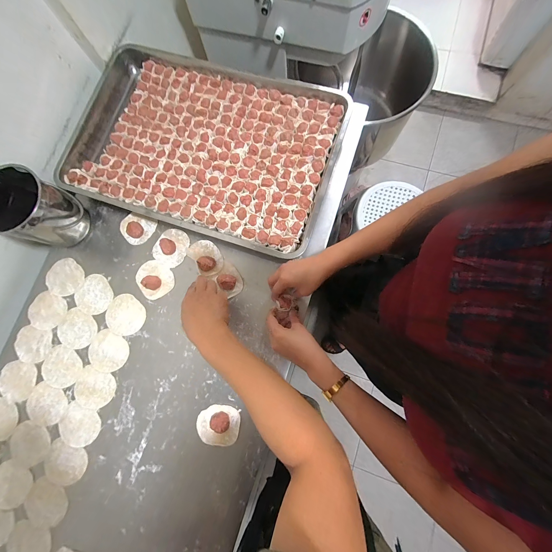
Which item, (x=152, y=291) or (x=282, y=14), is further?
(x=282, y=14)

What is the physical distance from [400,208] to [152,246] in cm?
49.8

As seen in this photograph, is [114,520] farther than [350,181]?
No

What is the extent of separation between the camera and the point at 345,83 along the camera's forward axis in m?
1.096

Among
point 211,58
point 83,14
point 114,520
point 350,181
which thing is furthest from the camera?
point 350,181

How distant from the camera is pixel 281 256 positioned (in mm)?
477

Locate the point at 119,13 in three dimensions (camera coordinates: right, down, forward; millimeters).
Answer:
(-365, -615, 570)

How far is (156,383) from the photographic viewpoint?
1.625ft

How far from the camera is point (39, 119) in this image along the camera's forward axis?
0.518 m

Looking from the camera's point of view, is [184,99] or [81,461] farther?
[184,99]

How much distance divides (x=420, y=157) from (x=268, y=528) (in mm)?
1653

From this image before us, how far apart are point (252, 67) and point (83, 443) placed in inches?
42.72

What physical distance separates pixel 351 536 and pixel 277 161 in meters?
0.585

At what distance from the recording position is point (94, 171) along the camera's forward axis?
0.548m

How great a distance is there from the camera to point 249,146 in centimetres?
54.0

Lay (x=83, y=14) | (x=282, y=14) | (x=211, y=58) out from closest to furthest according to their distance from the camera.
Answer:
(x=83, y=14)
(x=282, y=14)
(x=211, y=58)

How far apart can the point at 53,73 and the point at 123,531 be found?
924mm

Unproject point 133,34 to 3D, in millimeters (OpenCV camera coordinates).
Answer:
(-357, -604, 610)

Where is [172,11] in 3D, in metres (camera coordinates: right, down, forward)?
(-0.293, -0.750, 0.690)

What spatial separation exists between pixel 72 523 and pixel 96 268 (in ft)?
1.600

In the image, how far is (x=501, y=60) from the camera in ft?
3.995

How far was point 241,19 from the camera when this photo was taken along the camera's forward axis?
0.643m

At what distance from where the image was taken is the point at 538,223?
151 millimetres
